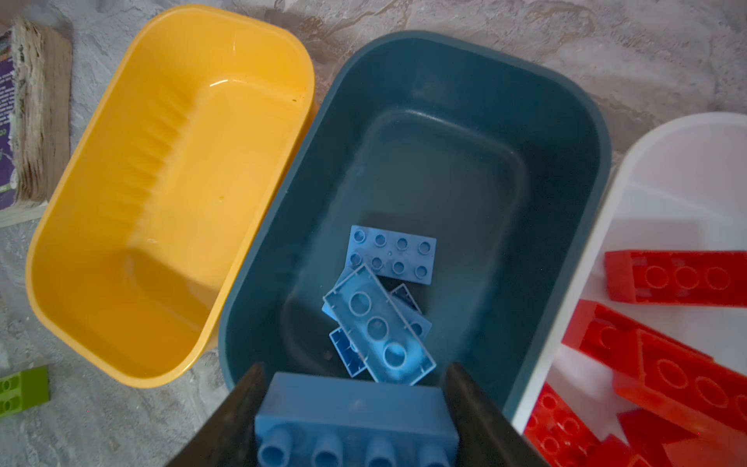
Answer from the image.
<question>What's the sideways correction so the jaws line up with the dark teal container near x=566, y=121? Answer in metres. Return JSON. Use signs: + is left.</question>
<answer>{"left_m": -0.127}</answer>
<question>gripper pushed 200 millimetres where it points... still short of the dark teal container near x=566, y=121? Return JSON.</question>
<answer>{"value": false}</answer>
